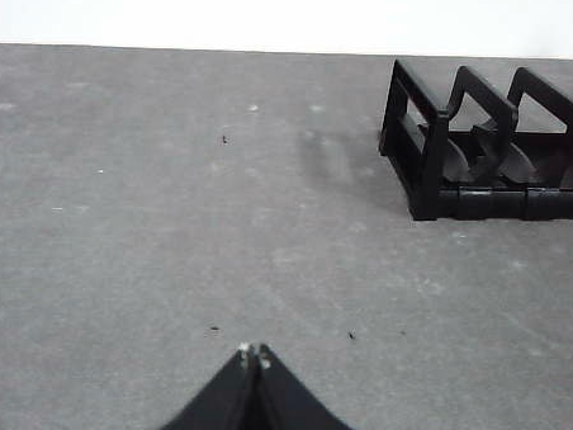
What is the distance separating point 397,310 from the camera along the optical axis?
327 mm

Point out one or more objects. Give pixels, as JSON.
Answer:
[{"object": "rack", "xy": [511, 147]}]

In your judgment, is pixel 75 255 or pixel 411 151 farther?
pixel 411 151

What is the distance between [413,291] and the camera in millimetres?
342

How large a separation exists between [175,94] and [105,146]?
0.466 feet

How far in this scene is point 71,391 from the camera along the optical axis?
10.18 inches

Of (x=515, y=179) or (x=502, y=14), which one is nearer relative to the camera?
(x=515, y=179)

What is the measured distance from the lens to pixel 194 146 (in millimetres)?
496

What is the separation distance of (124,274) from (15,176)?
156mm

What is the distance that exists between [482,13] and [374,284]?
557 millimetres

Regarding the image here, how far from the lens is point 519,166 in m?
0.440

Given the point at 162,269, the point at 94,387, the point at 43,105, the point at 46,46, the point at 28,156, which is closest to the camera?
the point at 94,387

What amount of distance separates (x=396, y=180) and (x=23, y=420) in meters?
0.322

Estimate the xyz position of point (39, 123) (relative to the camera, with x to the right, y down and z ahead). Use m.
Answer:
(-0.222, -0.082, 0.515)

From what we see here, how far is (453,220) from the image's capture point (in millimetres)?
418

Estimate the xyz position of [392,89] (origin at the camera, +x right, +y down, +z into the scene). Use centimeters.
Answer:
(8.7, -10.3, 48.7)

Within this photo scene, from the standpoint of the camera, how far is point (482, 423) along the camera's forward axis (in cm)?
26.3

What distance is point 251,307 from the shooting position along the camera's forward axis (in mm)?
319
